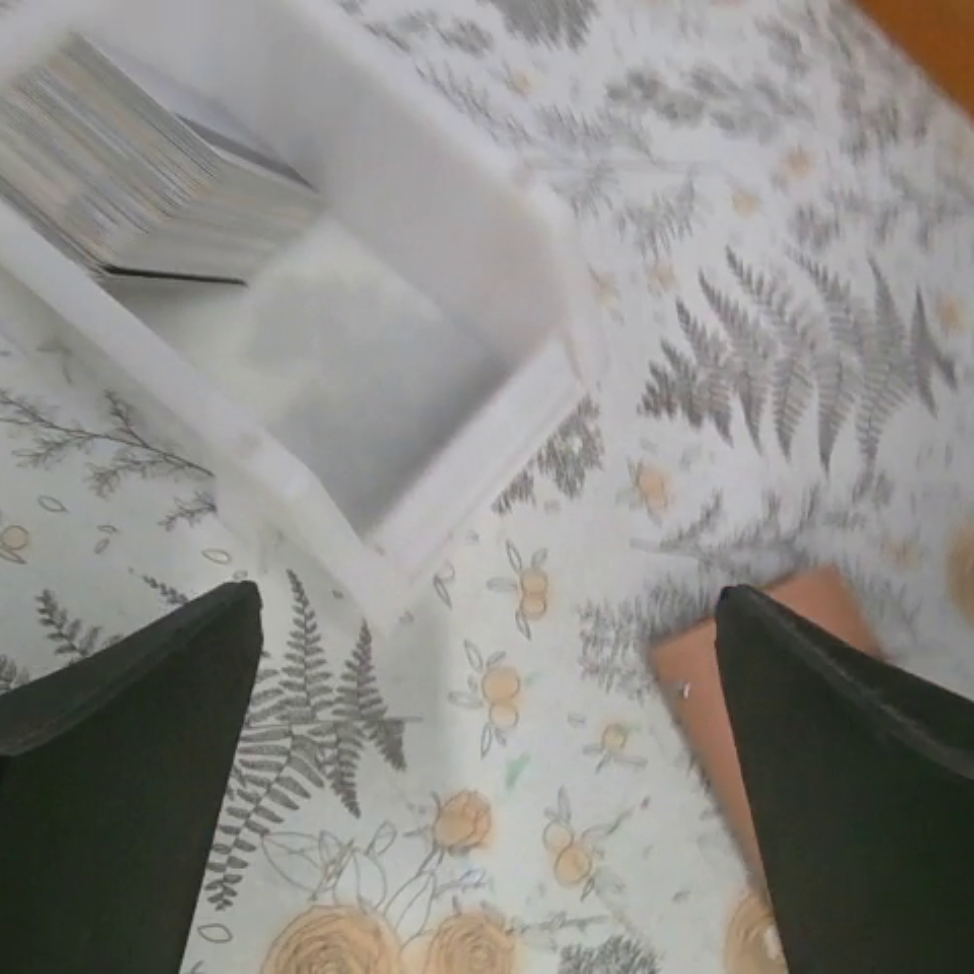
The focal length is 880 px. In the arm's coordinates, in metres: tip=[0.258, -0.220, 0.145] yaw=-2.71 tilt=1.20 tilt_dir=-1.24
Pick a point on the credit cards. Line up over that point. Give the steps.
Credit cards: pixel (126, 173)
Spot straight below the gripper: (383, 685)
Gap right in the picture: about -0.083 m
Gap up in the picture: about 0.122 m
Picture right, in the arm's axes = (cos(yaw), sin(yaw)) = (cos(-2.71), sin(-2.71)) = (-0.908, -0.418)
Picture up, in the arm's axes = (-sin(yaw), cos(yaw)) = (0.418, -0.908)
Move = gap right * picture right + gap up * picture up = -0.083 * (-0.908, -0.418) + 0.122 * (0.418, -0.908) = (0.126, -0.076) m
Target = tip + move = (0.258, -0.220) + (0.126, -0.076) = (0.384, -0.296) m
Length of the move = sqrt(0.126^2 + (-0.076)^2) = 0.147 m
Lined up already (within 0.02 m)? 0.147 >= 0.02, so no
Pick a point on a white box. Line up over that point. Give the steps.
White box: pixel (441, 193)
Spot straight below the gripper: (383, 685)
Gap right in the picture: about 0.003 m
Gap up in the picture: about 0.143 m
Picture right, in the arm's axes = (cos(yaw), sin(yaw)) = (cos(-2.71), sin(-2.71)) = (-0.908, -0.418)
Picture up, in the arm's axes = (-sin(yaw), cos(yaw)) = (0.418, -0.908)
Move = gap right * picture right + gap up * picture up = 0.003 * (-0.908, -0.418) + 0.143 * (0.418, -0.908) = (0.057, -0.131) m
Target = tip + move = (0.258, -0.220) + (0.057, -0.131) = (0.315, -0.351) m
Length of the move = sqrt(0.057^2 + (-0.131)^2) = 0.143 m
Lined up already (within 0.02 m)? 0.143 >= 0.02, so no
